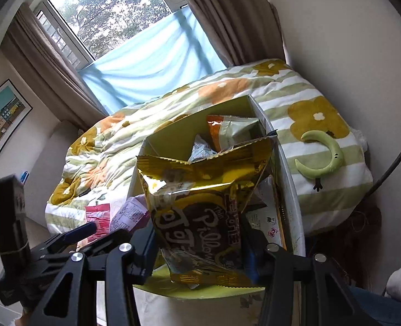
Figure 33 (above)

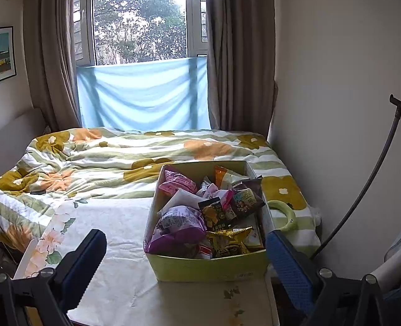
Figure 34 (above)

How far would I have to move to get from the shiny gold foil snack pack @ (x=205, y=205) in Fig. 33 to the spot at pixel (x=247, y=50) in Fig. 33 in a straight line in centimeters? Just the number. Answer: 142.3
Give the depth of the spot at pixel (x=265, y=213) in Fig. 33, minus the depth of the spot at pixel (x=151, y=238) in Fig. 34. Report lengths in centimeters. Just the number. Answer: -14.6
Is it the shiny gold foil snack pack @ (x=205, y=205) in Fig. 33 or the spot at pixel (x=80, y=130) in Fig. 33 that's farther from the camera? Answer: spot at pixel (x=80, y=130) in Fig. 33
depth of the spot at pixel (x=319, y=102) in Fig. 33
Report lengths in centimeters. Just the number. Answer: 58.7
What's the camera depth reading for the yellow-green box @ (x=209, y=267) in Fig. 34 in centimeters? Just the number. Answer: 31.1
